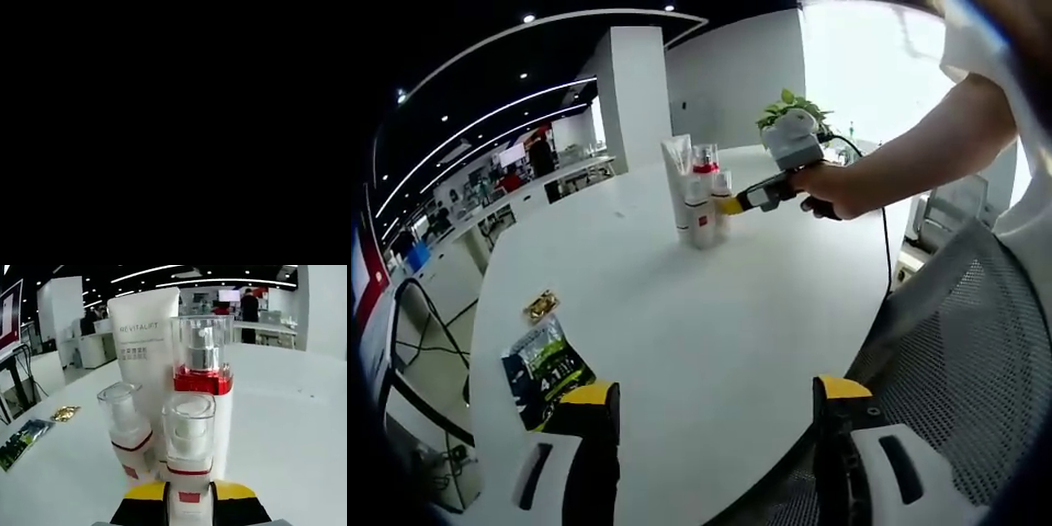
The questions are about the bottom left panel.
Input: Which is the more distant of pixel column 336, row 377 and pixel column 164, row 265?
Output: Pixel column 164, row 265
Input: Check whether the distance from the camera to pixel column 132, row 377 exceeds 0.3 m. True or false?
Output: False
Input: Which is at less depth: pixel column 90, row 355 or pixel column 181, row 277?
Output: Pixel column 90, row 355
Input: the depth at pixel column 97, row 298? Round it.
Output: Roughly 4.5 m
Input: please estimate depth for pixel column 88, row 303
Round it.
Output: Roughly 4.4 m
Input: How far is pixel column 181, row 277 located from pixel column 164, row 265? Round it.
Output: Roughly 0.8 m
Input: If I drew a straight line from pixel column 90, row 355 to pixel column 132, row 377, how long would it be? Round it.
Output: Roughly 3.7 m
